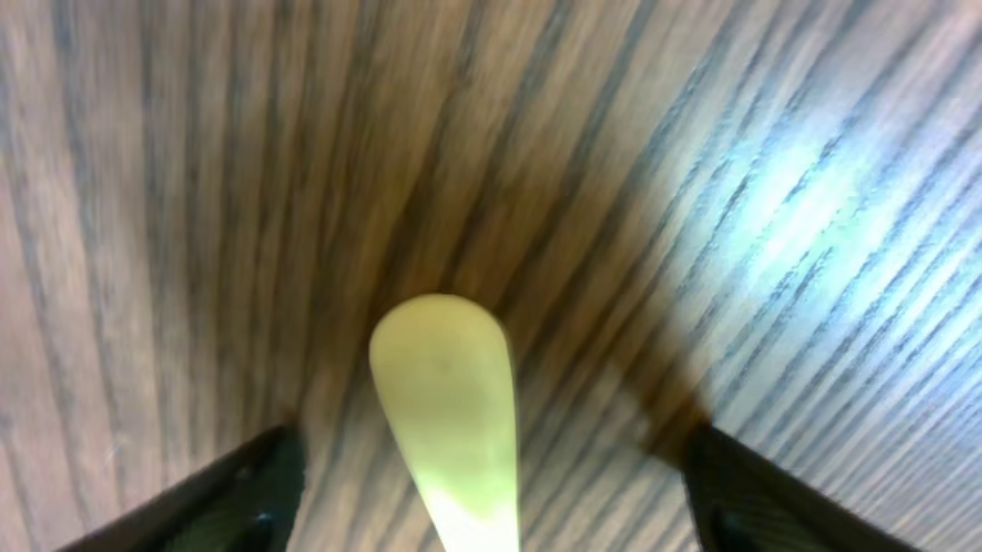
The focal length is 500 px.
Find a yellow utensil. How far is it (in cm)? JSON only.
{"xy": [438, 347], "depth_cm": 7.9}
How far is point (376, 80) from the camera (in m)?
0.07
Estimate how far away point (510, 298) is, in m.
0.08
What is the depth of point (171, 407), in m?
0.09
